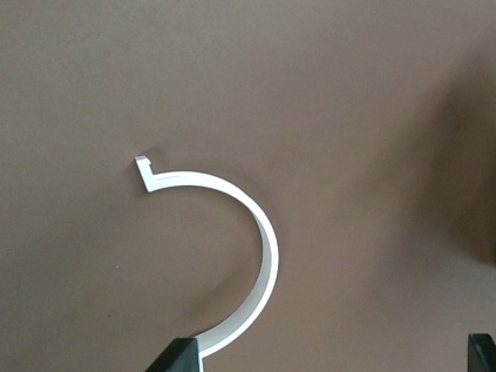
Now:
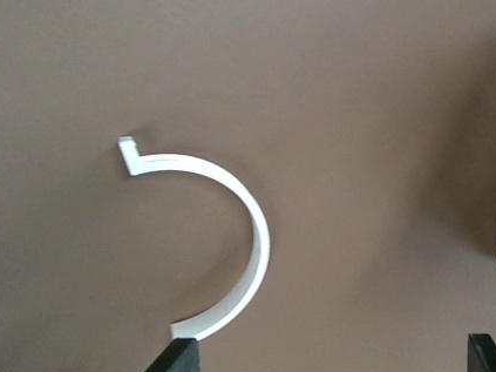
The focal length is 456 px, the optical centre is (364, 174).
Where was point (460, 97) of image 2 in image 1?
[448, 109]
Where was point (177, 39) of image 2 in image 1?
[187, 63]
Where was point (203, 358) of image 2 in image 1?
[217, 370]
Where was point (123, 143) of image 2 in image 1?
[139, 162]
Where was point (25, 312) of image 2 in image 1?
[45, 331]
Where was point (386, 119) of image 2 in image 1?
[381, 131]
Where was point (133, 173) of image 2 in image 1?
[149, 189]
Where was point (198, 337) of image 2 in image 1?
[213, 349]
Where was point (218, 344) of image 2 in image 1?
[233, 355]
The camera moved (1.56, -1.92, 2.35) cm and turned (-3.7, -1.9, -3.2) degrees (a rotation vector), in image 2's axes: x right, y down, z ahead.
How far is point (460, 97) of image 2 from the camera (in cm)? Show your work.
In image 1: (448, 109)
Lens distortion: small
Without the rotation = (448, 109) rotated by (3.7, 1.9, 3.2) degrees = (469, 83)
Disparity in y = 83 - 97 = -14 px
Pixels from centre = 83 - 174 = -91 px
Depth = (focal length * move down - pixels from centre * move ahead) / disparity = (456 * (-1.92) - (-91) * 2.35) / (-14) = (-875.52 - (-213.85)) / (-14) = -661.67 / (-14) = 47.3 cm
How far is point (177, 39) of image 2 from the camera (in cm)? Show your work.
In image 1: (187, 63)
Lens distortion: small
Without the rotation = (187, 63) rotated by (3.7, 1.9, 3.2) degrees = (208, 23)
Disparity in x = 208 - 177 = 31 px
Pixels from centre = 208 - 364 = -156 px
Depth = (focal length * move right - pixels from centre * move ahead) / disparity = (456 * 1.56 - (-156) * 2.35) / 31 = (711.36 - (-366.6)) / 31 = 1077.96 / 31 = 34.8 cm
